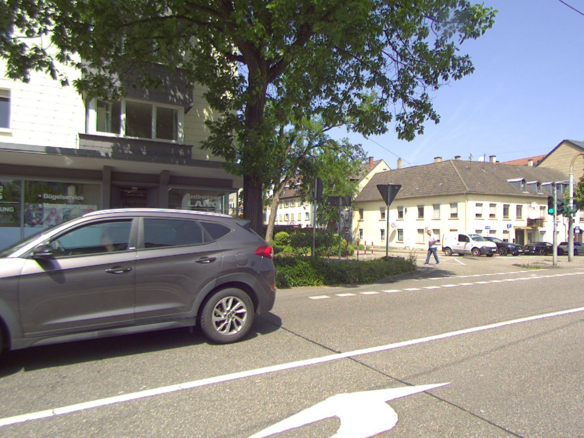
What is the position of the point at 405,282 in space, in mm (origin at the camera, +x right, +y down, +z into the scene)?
(3058, 1634, 10357)

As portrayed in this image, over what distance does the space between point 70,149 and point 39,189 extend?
8.77 feet

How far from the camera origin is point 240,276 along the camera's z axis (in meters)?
5.03

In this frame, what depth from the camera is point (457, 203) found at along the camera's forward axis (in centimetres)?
4277

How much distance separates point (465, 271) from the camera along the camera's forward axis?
43.4 feet

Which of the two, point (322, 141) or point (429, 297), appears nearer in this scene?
point (429, 297)

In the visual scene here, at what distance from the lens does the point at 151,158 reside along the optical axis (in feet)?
45.2

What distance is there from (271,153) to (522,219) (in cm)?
4420

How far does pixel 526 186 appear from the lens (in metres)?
46.6

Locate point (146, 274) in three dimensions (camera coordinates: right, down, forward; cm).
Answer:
(-165, 61, 442)

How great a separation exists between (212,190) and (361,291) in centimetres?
1170

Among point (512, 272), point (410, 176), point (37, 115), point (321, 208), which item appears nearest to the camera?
point (512, 272)

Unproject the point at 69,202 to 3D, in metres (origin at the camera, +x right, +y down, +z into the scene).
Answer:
(-8.12, -0.58, 14.27)

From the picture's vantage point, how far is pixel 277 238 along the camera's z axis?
17.5 feet

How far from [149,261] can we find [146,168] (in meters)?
11.7

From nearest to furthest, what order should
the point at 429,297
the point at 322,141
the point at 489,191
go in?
the point at 429,297 → the point at 322,141 → the point at 489,191

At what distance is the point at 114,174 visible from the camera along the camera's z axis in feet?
49.5

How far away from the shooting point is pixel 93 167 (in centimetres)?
1475

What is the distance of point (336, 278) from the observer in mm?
10423

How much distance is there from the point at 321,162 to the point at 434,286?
2051 cm

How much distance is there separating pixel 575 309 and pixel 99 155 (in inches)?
536

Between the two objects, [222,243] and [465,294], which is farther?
[465,294]
